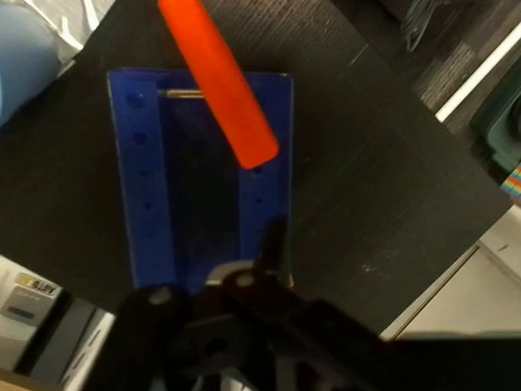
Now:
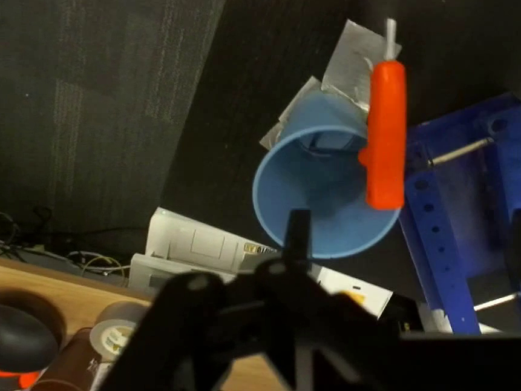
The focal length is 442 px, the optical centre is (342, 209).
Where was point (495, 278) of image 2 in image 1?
hidden
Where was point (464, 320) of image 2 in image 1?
hidden
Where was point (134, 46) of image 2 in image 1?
out of view
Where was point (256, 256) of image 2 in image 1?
[34, 289]
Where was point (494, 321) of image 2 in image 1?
hidden
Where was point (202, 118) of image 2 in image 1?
out of view
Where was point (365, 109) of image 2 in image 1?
[74, 49]
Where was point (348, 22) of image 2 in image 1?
out of view
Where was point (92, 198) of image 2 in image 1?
out of view
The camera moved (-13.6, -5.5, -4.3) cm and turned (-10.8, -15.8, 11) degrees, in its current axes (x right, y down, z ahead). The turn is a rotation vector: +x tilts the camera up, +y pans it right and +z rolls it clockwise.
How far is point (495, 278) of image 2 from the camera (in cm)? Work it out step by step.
Match in image 1: hidden, so can't triangulate
Depth by eye ≈ 45.0 cm
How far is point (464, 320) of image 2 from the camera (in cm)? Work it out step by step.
Match in image 1: hidden, so can't triangulate
Depth by eye ≈ 39.3 cm
